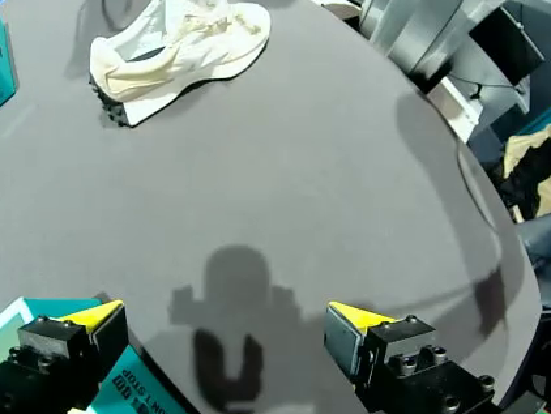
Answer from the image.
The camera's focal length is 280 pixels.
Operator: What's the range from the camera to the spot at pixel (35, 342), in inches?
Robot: 2.0 inches
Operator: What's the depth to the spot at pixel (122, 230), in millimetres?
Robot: 278 millimetres
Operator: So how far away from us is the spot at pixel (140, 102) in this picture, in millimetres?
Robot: 302 millimetres
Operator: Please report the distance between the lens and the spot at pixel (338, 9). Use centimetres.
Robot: 85.2 centimetres
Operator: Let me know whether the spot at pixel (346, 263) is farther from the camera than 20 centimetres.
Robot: Yes
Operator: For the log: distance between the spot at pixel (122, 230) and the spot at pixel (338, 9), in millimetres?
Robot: 1068 millimetres
